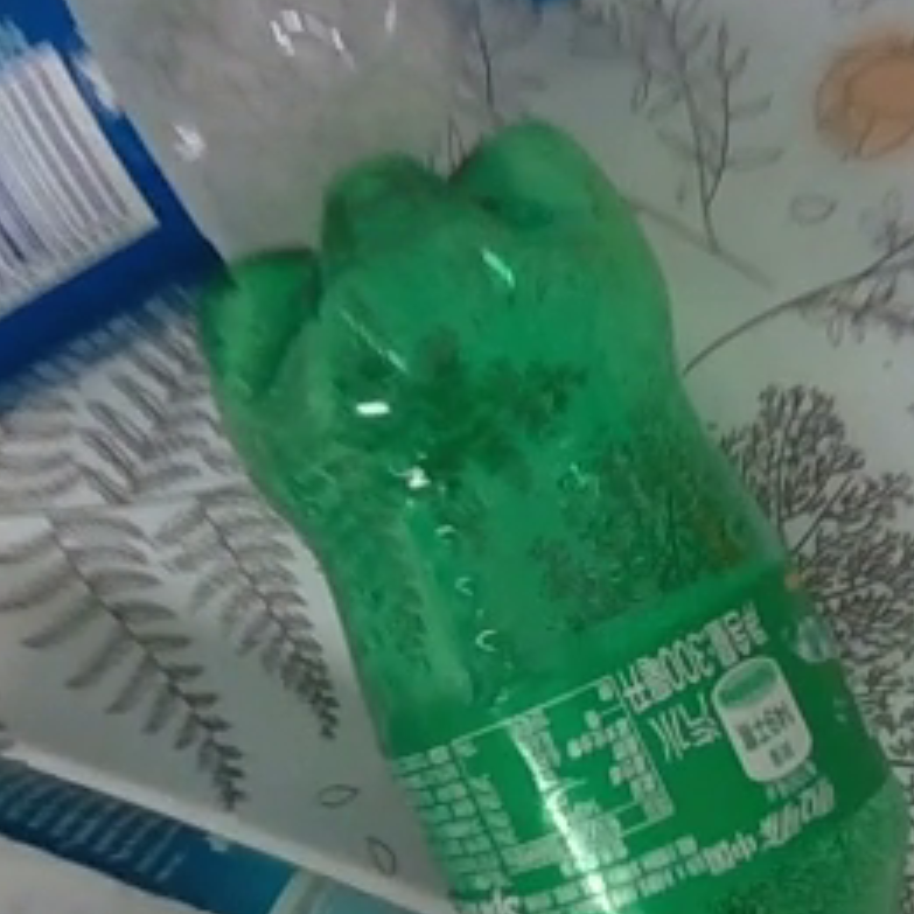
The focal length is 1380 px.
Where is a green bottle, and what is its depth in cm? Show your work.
Pixel: (614, 712)
Opposite edges: (427, 827), (828, 635)
Size in pixels = √((828 − 427)² + (827 − 635)²) = 445 px
Physical size ≈ 5.6 cm
Depth = focal length × physical size ÷ size in pixels = 1380 × 5.6 ÷ 445 = 17.4 cm
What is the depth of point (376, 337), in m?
0.171
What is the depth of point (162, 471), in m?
0.225
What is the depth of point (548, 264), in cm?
17.3
